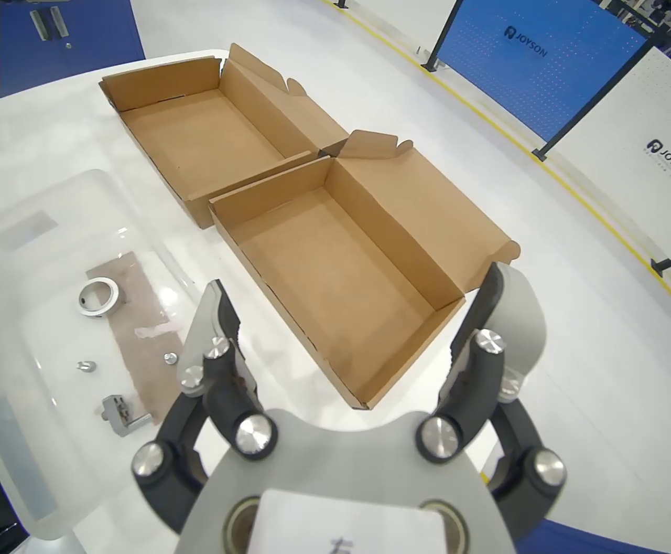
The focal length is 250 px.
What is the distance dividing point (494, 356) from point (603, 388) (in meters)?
2.041

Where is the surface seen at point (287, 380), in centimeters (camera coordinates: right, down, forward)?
(-7.3, 14.6, 31.3)

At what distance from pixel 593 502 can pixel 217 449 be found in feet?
5.882

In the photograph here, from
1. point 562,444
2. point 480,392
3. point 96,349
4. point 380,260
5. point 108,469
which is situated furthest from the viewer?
point 562,444

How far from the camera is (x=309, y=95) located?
1843mm

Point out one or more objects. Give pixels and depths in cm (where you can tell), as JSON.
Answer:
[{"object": "small angled metal bracket", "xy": [122, 414], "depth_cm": 23.0}, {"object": "brown liner sheet", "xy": [148, 305], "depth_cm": 30.5}, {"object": "clear plastic tray", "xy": [47, 274]}, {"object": "metal ring", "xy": [99, 311]}]

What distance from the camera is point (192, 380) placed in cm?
7.9

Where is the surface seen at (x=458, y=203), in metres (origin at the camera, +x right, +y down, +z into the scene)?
(0.243, -0.131, 0.538)

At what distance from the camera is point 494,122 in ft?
8.172

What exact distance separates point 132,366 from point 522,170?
2.807 m

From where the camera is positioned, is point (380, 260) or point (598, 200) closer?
point (380, 260)

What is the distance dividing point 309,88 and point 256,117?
1752 mm

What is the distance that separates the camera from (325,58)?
216.1 cm

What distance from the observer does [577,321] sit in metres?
1.539

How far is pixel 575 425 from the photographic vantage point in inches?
47.52

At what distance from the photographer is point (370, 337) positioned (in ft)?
1.195

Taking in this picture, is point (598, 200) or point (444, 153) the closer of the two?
point (444, 153)

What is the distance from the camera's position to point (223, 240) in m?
0.374
